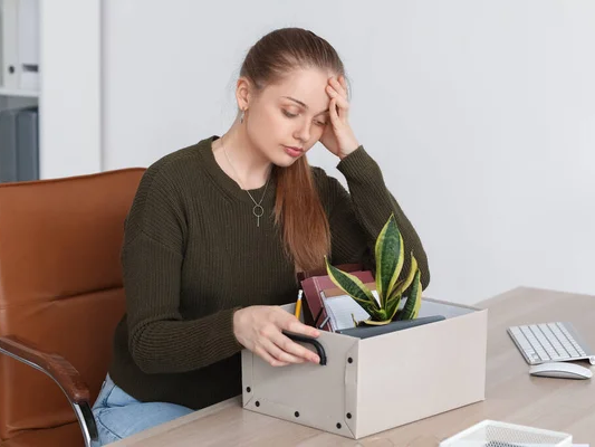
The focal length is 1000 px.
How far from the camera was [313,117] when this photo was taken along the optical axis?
1.77m

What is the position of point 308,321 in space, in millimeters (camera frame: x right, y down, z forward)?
(19, 164, 1681)

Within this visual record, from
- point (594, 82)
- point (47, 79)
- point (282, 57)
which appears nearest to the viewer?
point (282, 57)

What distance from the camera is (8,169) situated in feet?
11.6

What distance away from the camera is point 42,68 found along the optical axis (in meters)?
3.41

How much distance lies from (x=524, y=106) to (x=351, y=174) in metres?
1.27

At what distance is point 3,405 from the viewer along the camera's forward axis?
2.02 metres

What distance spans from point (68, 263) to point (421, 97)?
1438 mm

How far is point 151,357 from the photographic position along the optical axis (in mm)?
1630

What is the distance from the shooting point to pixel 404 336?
56.8 inches

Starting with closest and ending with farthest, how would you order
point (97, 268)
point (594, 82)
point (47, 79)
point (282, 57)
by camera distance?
point (282, 57) → point (97, 268) → point (594, 82) → point (47, 79)

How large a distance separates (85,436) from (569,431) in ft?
2.67

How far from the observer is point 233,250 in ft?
6.05

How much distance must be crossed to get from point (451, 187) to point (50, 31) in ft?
4.78

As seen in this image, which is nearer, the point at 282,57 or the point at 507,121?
the point at 282,57

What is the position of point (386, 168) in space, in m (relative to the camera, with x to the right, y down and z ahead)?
(0.29, -0.18, 3.22)

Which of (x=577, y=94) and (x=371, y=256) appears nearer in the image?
(x=371, y=256)

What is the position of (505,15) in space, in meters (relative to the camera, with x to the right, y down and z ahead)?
(0.62, -0.62, 2.96)

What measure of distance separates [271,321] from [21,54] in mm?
2337

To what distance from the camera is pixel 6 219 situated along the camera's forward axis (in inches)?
78.9

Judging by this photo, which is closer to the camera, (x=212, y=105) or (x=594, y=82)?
(x=594, y=82)

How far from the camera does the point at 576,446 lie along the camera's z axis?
4.55 feet

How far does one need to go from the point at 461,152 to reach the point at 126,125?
1288 millimetres
